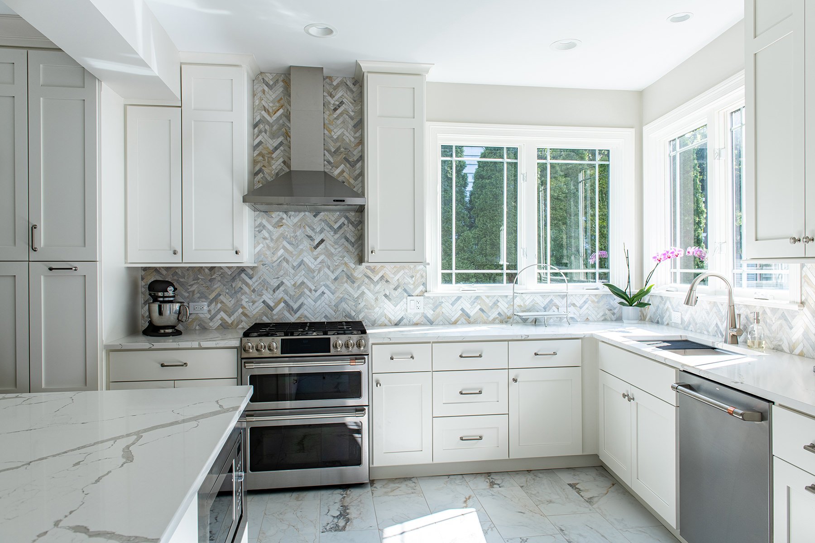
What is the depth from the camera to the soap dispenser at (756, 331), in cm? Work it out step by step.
Edge pixels: (758, 312), (756, 349)
True size across the view ≈ 18.9 cm
Size in the image = √((758 - 756)² + (349 - 312)²) = 37 px
Focal length ≈ 470 px
Distance from the camera = focal length · true size / size in the image = 470 · 18.9 / 37 = 240.1 cm
